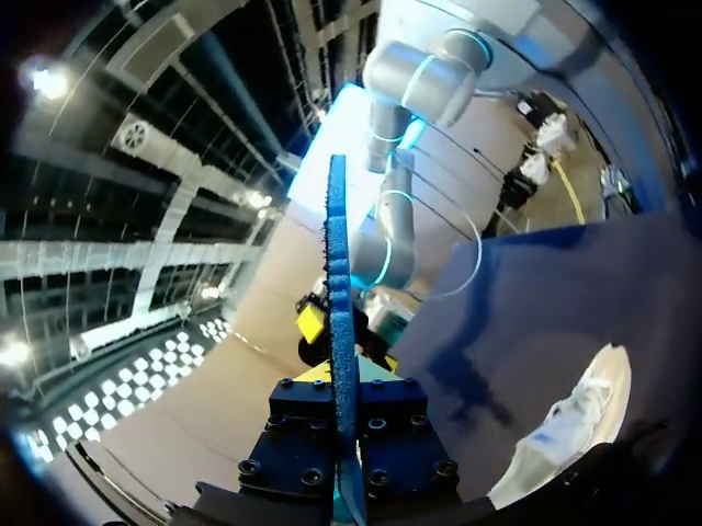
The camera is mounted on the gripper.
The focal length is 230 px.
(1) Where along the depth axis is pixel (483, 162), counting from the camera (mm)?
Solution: 1946 millimetres
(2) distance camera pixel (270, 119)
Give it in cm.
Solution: 448.6 centimetres
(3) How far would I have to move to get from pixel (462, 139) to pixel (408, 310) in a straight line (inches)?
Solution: 72.3 inches
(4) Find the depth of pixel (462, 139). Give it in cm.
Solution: 192.5 centimetres
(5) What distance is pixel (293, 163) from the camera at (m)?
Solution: 6.019 metres
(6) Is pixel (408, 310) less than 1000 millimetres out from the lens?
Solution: No
